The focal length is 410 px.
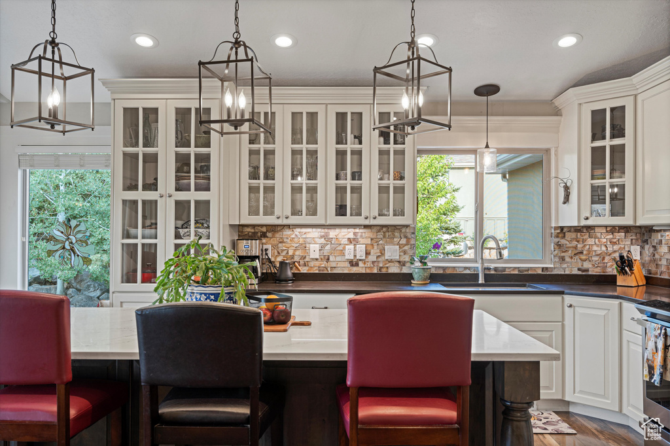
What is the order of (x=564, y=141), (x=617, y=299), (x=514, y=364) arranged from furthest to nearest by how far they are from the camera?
(x=564, y=141)
(x=617, y=299)
(x=514, y=364)

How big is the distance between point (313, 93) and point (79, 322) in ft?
7.47

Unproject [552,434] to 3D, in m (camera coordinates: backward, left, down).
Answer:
(-2.66, -1.40, 1.36)

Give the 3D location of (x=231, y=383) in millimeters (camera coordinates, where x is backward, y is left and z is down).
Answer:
(-1239, 310, 482)

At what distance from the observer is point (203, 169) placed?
10.5 feet

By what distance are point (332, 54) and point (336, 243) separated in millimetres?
1520

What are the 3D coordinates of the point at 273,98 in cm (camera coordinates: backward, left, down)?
(-331, 50, -100)

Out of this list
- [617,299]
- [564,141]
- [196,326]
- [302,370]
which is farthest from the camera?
[564,141]

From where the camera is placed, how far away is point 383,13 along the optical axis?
251 cm

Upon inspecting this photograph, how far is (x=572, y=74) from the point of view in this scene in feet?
10.3

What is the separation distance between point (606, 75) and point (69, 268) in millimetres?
4790

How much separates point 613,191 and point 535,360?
7.88 ft

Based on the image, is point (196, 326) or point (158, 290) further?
point (158, 290)

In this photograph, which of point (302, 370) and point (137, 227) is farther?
point (137, 227)

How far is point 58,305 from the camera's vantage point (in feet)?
4.21

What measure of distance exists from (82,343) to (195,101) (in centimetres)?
219

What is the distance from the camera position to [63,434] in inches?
51.8

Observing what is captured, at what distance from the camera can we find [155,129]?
127 inches

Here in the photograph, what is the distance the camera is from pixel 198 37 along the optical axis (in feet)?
9.05

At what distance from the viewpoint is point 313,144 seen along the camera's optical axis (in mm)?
3346

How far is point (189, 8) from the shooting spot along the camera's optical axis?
8.14 ft

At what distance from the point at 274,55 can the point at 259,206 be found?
1148 mm

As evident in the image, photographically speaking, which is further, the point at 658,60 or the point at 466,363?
the point at 658,60
